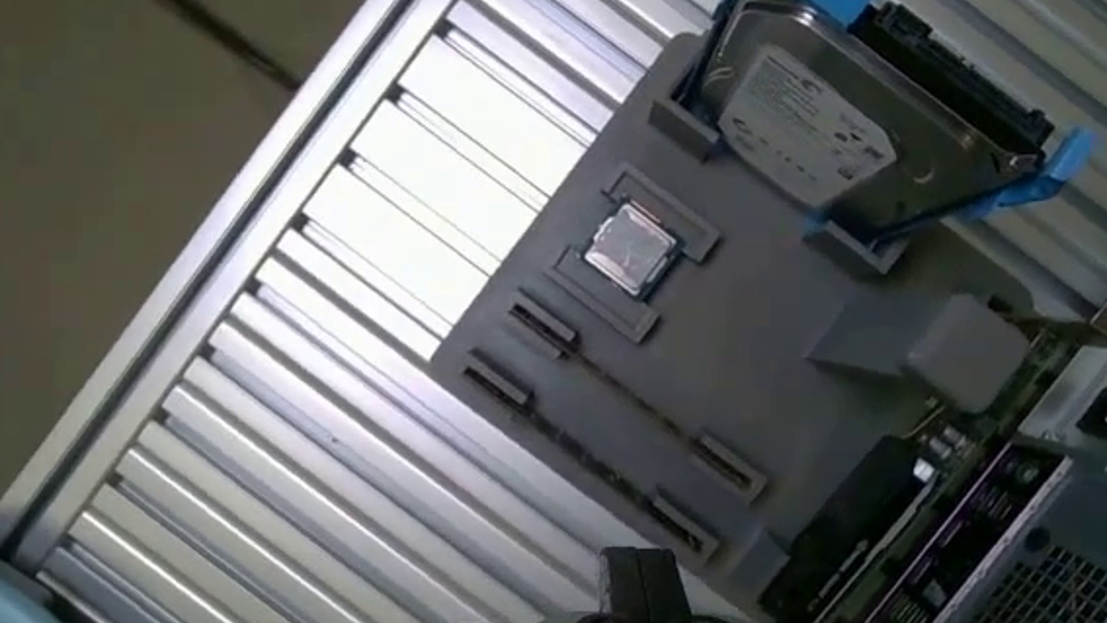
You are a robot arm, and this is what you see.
Quick check: width of the square processor chip? Roughly is fine. 4 cm
